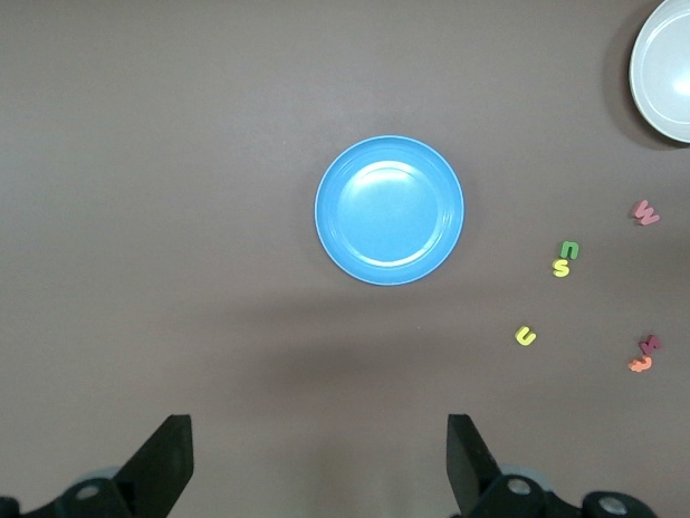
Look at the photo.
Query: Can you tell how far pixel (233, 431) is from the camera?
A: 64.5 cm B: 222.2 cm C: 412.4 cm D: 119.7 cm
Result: A
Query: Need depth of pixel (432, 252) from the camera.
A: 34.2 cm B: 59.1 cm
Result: B
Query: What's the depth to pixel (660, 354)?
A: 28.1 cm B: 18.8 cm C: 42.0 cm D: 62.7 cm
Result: D
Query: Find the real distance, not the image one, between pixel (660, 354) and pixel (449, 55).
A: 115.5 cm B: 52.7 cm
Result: B
